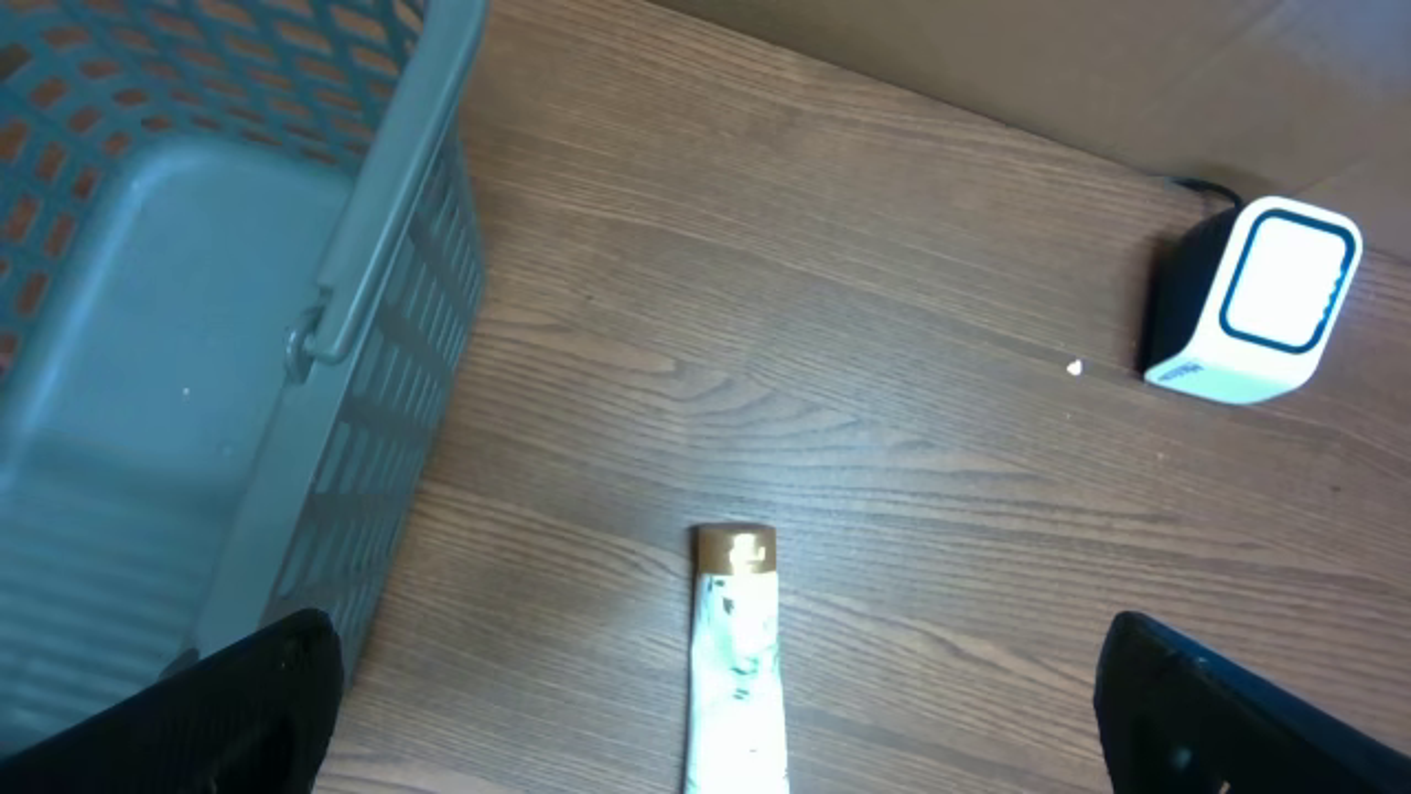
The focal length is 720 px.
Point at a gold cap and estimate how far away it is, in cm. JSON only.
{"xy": [733, 548], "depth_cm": 43.0}
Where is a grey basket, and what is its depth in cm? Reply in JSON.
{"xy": [243, 243], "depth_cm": 45.8}
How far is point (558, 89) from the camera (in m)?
0.501
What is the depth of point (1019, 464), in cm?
50.3
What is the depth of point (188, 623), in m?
0.419
